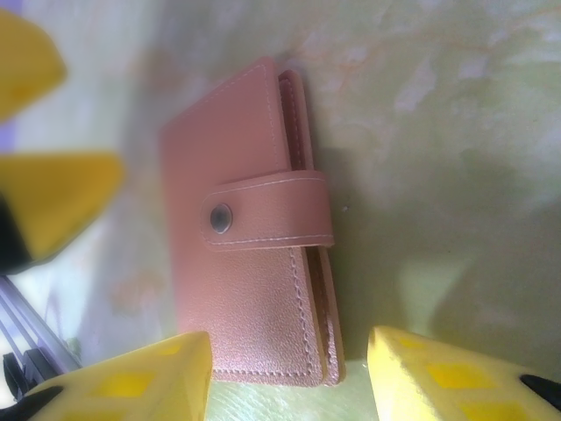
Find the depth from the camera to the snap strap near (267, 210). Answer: 101 mm.
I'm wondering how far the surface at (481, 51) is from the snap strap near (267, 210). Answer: 69 mm.
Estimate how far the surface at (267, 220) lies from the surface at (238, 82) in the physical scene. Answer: 54 mm.
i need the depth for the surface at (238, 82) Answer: 121 mm.
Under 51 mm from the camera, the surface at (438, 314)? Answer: No.
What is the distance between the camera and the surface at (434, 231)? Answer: 90 mm.
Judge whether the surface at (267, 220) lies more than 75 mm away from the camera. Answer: Yes.
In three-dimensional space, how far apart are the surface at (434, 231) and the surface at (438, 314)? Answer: 22 mm.
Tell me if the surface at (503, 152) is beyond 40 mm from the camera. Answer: Yes.
